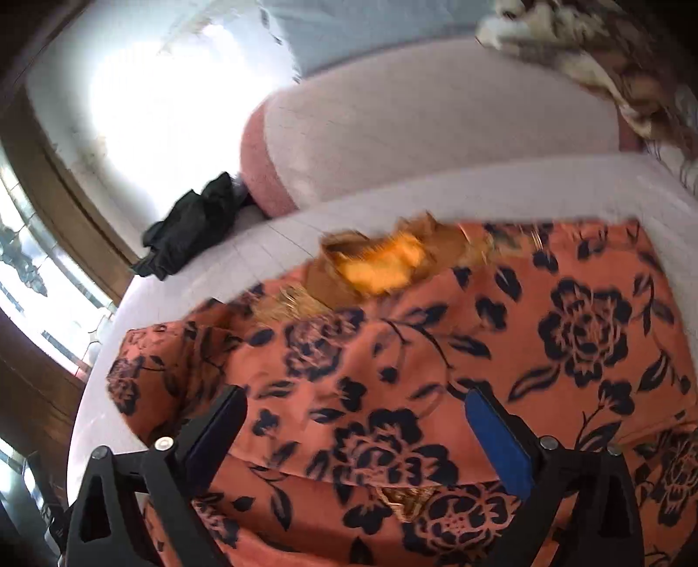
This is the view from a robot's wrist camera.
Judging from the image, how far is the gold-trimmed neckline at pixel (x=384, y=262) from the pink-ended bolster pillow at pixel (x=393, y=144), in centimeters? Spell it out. Twenty-three centimetres
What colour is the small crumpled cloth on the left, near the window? Black
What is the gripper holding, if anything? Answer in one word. Nothing
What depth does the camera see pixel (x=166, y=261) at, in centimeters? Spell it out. Forty-two centimetres
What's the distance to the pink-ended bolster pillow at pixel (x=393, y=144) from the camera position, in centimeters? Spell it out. Thirty-four centimetres
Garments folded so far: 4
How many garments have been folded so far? 4 garments
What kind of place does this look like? A bed or sofa in a home
